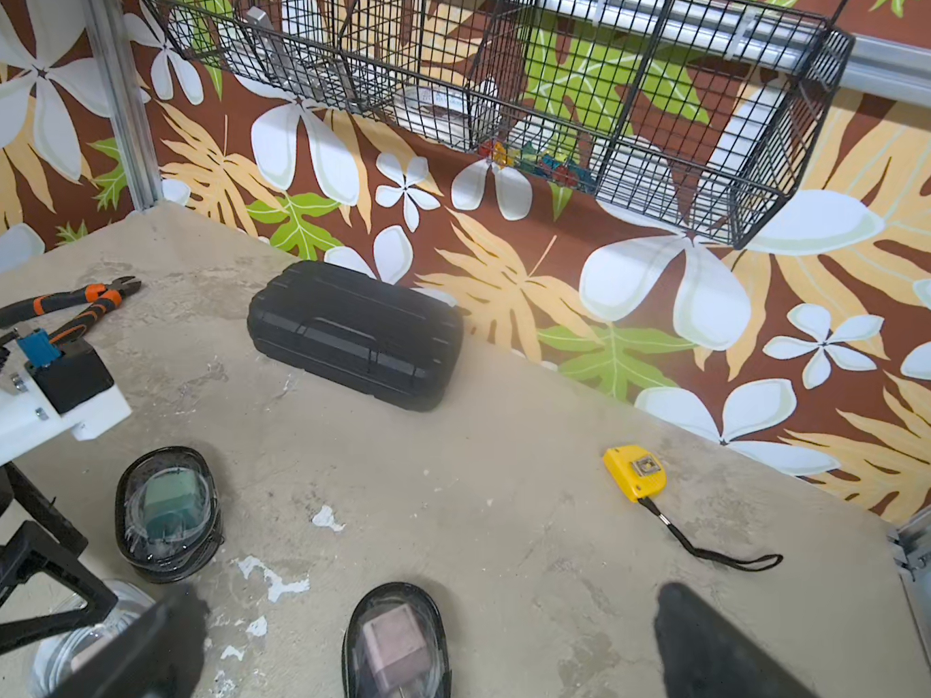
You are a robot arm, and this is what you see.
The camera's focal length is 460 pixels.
the case near (345, 326) distance along gripper axis (centimetres) = 42
left or right the case near (345, 326) = left
